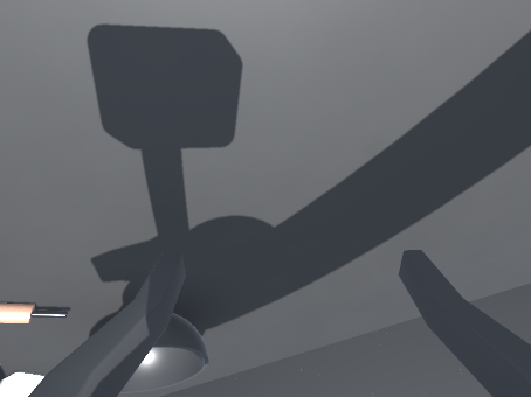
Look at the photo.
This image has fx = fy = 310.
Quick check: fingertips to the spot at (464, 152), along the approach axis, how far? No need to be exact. Approx. 2 inches.
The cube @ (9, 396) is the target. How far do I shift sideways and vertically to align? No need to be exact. 8 inches left; 6 inches down.
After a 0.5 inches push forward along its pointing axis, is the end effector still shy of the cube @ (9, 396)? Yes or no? Yes.
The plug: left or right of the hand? Left.
